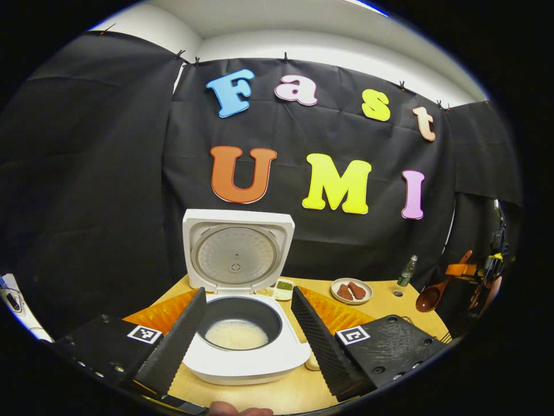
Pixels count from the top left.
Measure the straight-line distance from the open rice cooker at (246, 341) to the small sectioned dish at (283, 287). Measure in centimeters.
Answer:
About 34.8 centimeters apart.
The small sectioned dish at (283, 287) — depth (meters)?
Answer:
I'd estimate 0.663 meters.
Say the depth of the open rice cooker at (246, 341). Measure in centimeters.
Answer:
Somewhere near 32.8 centimeters.
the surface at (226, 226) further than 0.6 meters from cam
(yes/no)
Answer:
No
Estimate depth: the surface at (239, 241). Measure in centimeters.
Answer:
36.3 centimeters, roughly.
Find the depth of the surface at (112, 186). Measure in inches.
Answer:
It's 20.1 inches away.
